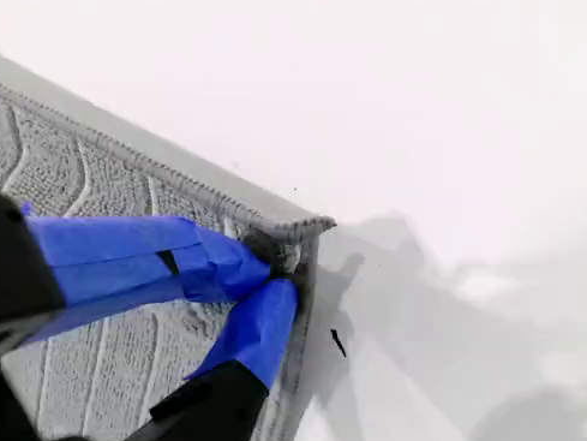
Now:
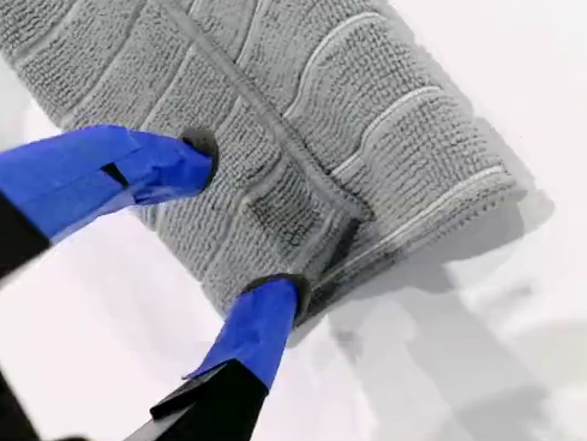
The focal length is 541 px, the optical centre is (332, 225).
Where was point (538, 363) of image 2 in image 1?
out of view
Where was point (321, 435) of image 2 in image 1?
out of view
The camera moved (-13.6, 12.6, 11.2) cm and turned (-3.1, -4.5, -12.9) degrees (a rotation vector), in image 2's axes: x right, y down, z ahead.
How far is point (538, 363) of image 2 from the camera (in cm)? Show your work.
Match in image 1: out of view, so can't triangulate
Depth by eye ≈ 14.3 cm
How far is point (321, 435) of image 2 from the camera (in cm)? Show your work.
Match in image 1: out of view, so can't triangulate
Depth by eye ≈ 17.9 cm
